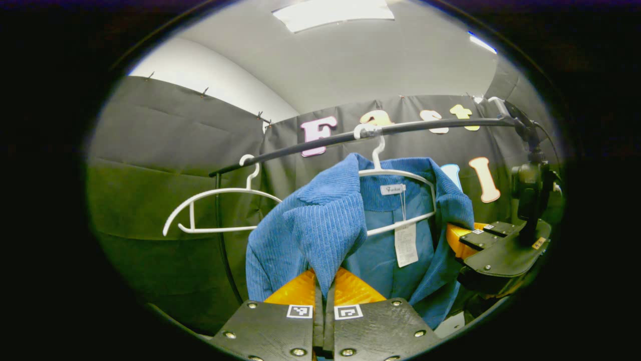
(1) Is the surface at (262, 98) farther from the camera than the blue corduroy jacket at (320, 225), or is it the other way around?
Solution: Farther: the surface at (262, 98)
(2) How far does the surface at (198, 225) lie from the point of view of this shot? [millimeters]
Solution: Roughly 669 millimeters from the viewpoint.
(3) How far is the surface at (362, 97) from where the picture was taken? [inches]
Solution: 91.6 inches.
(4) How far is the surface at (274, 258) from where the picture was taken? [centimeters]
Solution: About 15.3 centimeters from the camera.
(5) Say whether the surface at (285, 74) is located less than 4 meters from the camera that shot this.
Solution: yes
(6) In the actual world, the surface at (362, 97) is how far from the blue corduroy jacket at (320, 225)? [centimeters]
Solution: Around 287.7 centimeters, point to point.
